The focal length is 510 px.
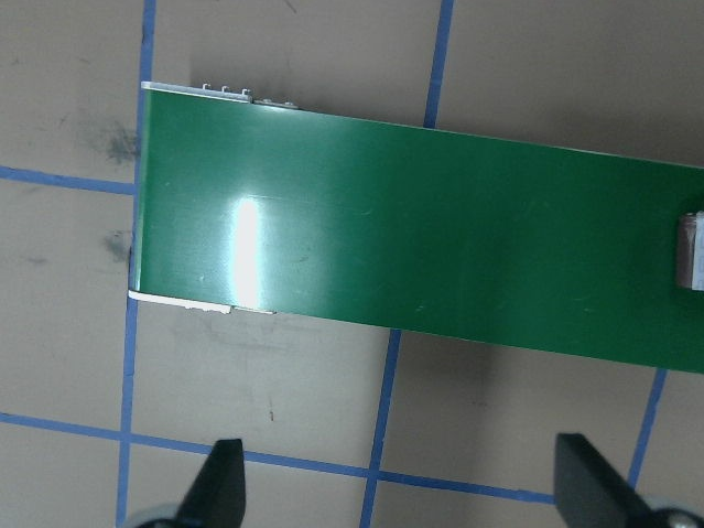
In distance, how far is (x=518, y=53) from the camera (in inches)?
16.35

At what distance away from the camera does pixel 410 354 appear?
0.464m

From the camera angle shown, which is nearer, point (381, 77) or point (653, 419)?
point (381, 77)

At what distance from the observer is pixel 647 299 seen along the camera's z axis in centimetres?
38.0

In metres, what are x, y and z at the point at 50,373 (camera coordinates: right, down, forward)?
(-0.287, 0.104, 0.486)

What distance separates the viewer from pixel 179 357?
47.7cm

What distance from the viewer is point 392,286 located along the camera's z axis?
38.6 cm

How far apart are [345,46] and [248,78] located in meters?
0.086

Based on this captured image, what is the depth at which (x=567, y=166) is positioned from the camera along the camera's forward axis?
36.5 cm

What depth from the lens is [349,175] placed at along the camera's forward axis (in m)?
0.374

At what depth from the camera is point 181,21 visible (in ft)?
1.392

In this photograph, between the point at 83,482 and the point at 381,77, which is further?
the point at 83,482

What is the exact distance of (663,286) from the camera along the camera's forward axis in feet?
1.240

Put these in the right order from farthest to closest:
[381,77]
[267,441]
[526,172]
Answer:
[267,441] > [381,77] > [526,172]

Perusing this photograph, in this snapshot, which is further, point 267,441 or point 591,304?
point 267,441

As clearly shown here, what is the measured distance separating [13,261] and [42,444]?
18.2 cm

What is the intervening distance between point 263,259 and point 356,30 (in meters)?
0.204

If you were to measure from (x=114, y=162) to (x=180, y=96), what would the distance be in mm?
121

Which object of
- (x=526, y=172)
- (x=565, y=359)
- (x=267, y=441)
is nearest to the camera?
(x=526, y=172)

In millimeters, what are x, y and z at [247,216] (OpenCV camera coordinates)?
(-78, -36, 383)

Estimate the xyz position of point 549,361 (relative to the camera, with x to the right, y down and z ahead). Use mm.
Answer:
(178, 88, 458)

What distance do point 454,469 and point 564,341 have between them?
0.177 m

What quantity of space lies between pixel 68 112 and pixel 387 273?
0.310 metres
